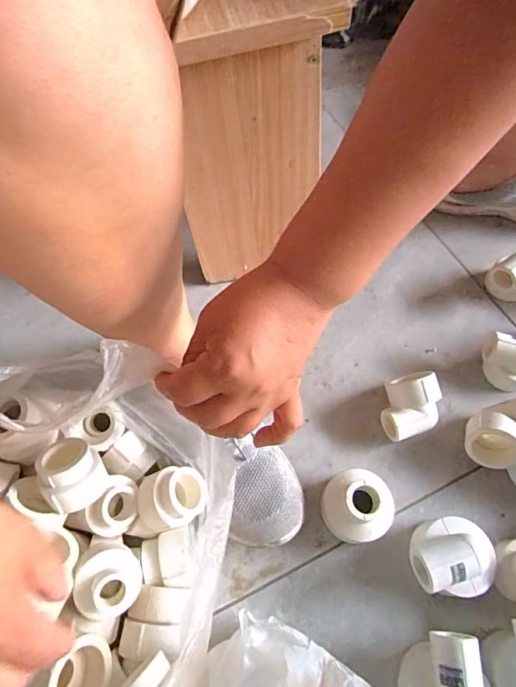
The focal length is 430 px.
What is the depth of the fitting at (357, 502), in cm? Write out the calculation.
Endpoints: (357, 468), (357, 544)
True span ≈ 7.0 cm
Span in the image = 544 - 468 = 76 px
Depth = focal length * true span / span in the image = 430 * 7.0 / 76 = 39.6 cm
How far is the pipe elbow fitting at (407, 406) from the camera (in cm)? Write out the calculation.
Endpoints: (411, 374), (411, 437)
True span ≈ 6.5 cm
Span in the image = 437 - 374 = 63 px
Depth = focal length * true span / span in the image = 430 * 6.5 / 63 = 44.4 cm
